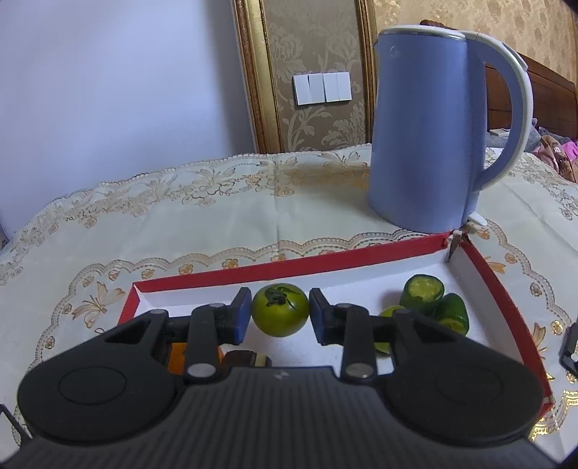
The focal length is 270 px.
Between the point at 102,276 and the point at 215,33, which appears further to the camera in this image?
the point at 215,33

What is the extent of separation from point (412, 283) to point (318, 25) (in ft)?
2.424

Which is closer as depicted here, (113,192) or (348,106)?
(113,192)

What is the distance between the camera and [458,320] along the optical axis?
15.9 centimetres

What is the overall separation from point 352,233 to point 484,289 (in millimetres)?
164

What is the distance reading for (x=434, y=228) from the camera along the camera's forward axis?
27.9 centimetres

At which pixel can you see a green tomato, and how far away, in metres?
[280, 315], 0.135 metres

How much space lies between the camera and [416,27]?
0.601 ft

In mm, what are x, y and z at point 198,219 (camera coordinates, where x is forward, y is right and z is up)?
(368, -116, 12)

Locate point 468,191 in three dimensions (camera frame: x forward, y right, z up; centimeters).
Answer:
(25.2, 21.6, 4.1)

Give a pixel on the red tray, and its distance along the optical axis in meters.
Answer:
(361, 257), 0.228 meters

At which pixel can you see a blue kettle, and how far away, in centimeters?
(426, 137), 23.2 centimeters

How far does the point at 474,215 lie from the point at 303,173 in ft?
0.914

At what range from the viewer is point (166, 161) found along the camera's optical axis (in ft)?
2.671

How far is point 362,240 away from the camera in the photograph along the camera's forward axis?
29.2cm

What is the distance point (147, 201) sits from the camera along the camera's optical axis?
1.437 feet

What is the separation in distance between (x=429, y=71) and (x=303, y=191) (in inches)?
9.69

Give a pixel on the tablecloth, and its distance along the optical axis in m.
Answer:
(217,224), 0.353 m

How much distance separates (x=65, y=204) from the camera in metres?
0.516

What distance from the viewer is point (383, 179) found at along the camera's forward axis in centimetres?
30.1

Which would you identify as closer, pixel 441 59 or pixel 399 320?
pixel 399 320
